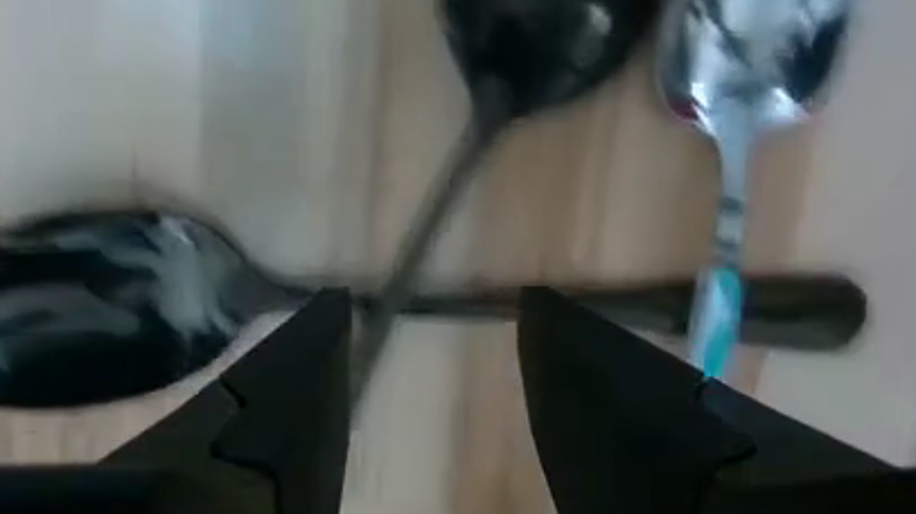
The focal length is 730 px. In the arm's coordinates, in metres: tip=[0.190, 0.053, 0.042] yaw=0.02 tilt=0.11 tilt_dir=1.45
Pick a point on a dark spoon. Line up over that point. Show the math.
Dark spoon: pixel (98, 300)
Spot straight below the gripper: (411, 225)
Gap right in the picture ~ -0.061 m
Gap up in the picture ~ -0.009 m
Picture right, in the arm's axes = (cos(yaw), sin(yaw)) = (cos(0.02), sin(0.02)) = (1.000, 0.020)
Picture up, in the arm's axes = (-sin(yaw), cos(yaw)) = (-0.020, 1.000)
Move = gap right * picture right + gap up * picture up = -0.061 * (1.000, 0.020) + (-0.009) * (-0.020, 1.000) = (-0.061, -0.010) m
Target = tip + move = (0.190, 0.053) + (-0.061, -0.010) = (0.129, 0.043) m
Distance to move = sqrt((-0.061)**2 + (-0.010)**2) = 0.062 m
Lined up before the move (within 0.02 m)? 0.062 >= 0.02, so no
